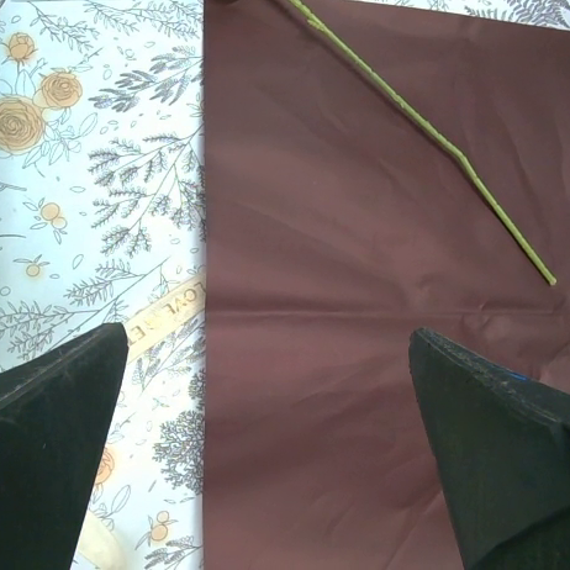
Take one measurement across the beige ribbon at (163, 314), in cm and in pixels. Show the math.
Physical span ≈ 2.5 cm
Endpoints: (155, 303), (175, 331)
Span in pixels = sqrt((175 - 155)^2 + (331 - 303)^2) = 34 px
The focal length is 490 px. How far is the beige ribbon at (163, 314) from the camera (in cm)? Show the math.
Distance from the camera = focal length * physical span / span in pixels = 490 * 2.5 / 34 = 36.0 cm
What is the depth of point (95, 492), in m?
0.329
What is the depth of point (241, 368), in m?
0.354
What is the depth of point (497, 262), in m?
0.419
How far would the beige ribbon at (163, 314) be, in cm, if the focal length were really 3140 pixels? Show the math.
Distance from the camera = focal length * physical span / span in pixels = 3140 * 2.5 / 34 = 230.9 cm
